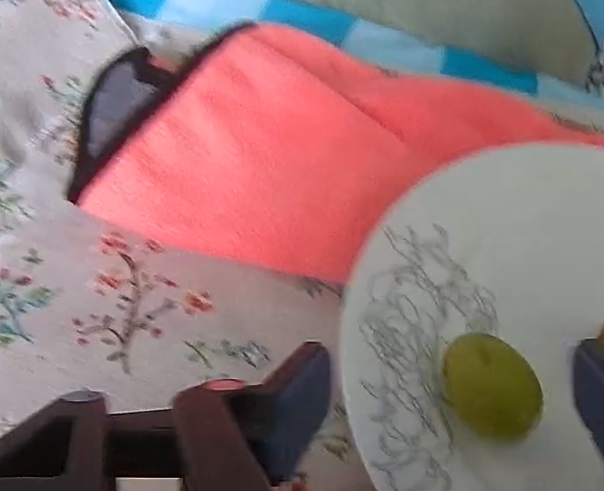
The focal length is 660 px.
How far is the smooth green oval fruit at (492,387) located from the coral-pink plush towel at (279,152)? 4.7 inches
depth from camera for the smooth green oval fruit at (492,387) 7.7 inches
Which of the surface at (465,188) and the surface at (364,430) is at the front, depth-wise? the surface at (364,430)
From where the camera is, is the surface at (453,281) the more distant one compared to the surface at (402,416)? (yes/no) yes
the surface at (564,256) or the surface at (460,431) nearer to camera the surface at (460,431)
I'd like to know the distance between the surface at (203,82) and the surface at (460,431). 6.5 inches
